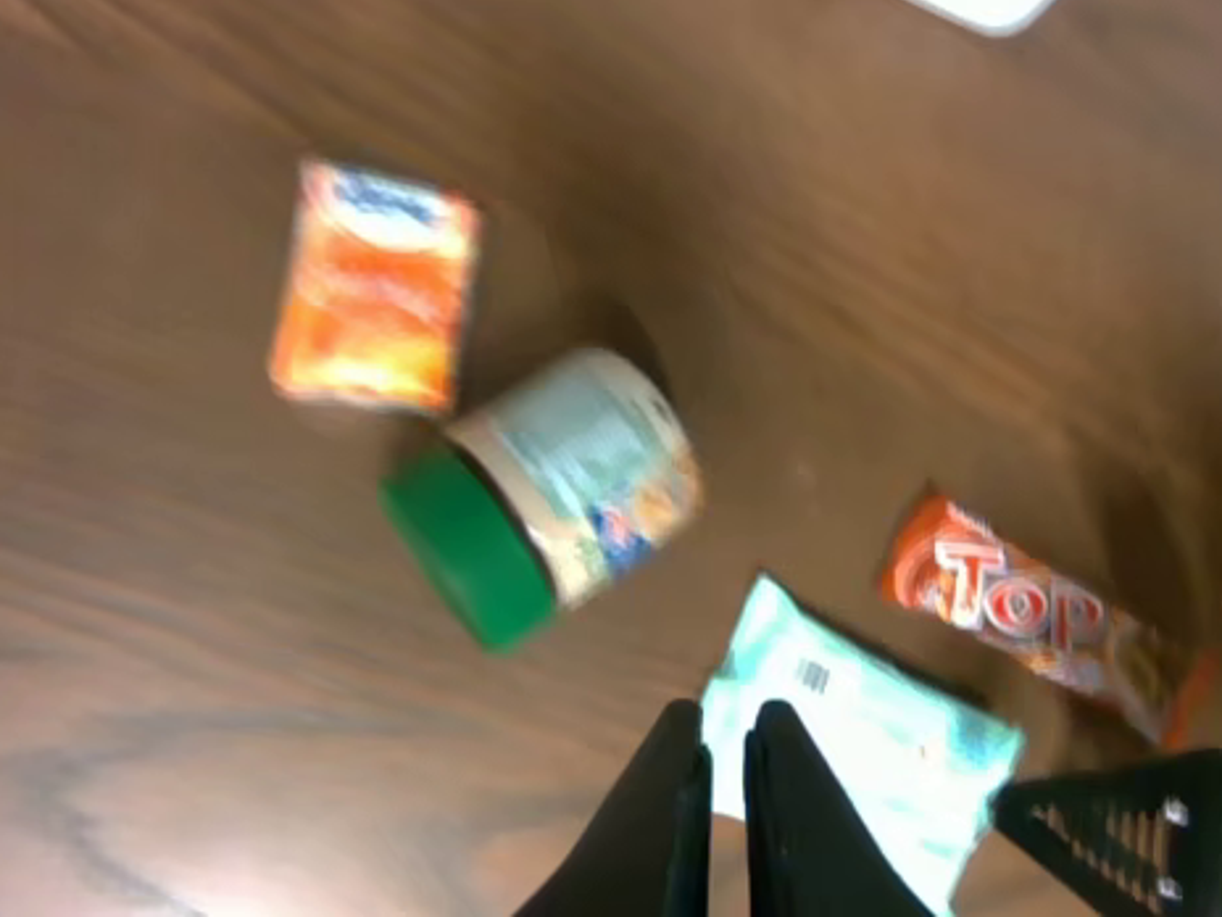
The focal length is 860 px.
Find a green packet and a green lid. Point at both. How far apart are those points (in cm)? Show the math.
Green packet: pixel (920, 754), depth ≈ 33.1 cm
Green lid: pixel (464, 536), depth ≈ 24.1 cm
Difference in the image plane ≈ 17.7 cm
Depth difference = 33.1 - 24.1 = 9.0 cm
Distance = sqrt(difference in the image plane^2 + depth difference^2) = sqrt(17.7^2 + 9.0^2) = 19.9 cm
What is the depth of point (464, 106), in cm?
32.3
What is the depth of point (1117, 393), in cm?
43.2
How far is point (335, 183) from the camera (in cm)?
27.5
